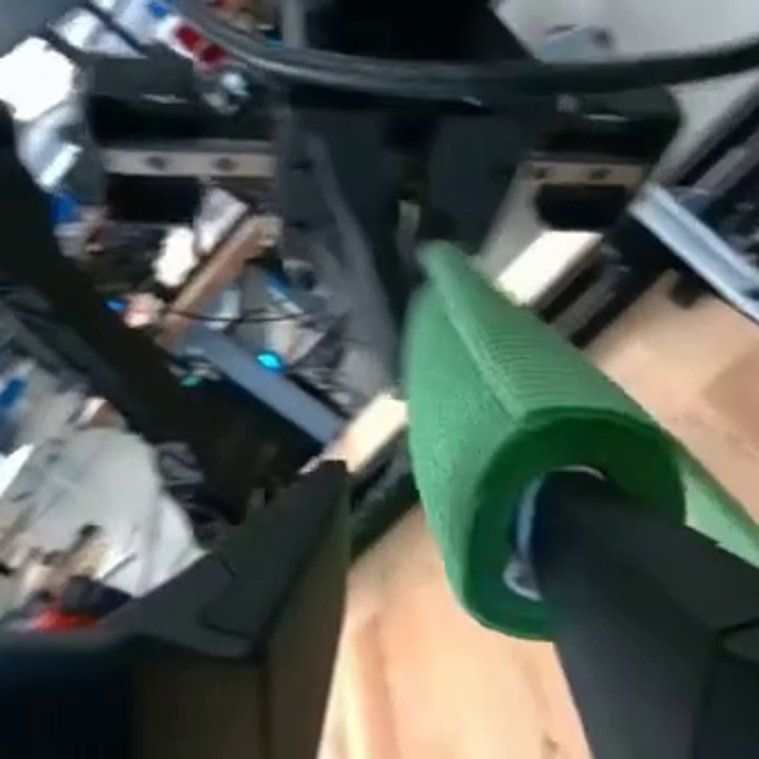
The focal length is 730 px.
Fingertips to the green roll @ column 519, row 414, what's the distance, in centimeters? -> 2.3 cm
